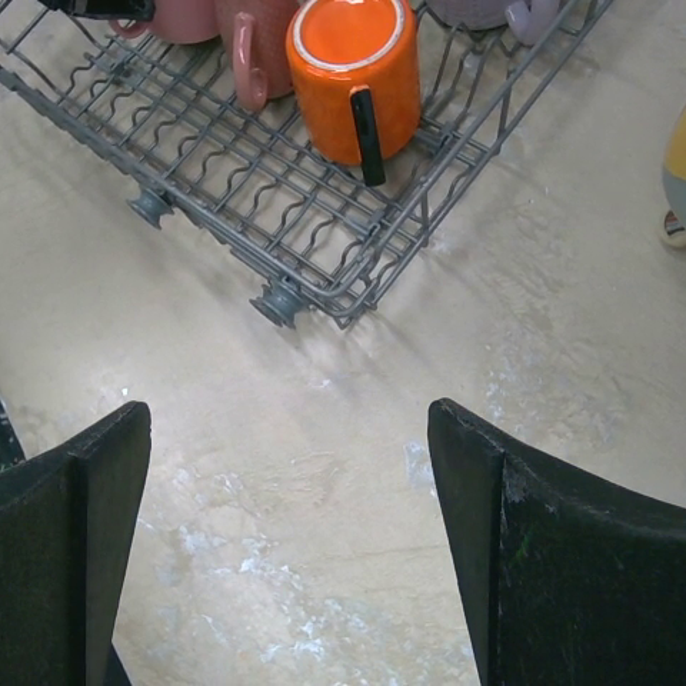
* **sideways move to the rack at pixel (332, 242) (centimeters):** right: 3.1
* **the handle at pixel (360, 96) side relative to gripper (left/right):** right
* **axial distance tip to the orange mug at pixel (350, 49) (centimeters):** 28.0
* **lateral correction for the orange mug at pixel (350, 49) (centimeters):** right: 3.8
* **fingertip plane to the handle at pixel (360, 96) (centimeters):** 25.5
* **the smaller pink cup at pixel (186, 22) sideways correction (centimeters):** left: 8.3
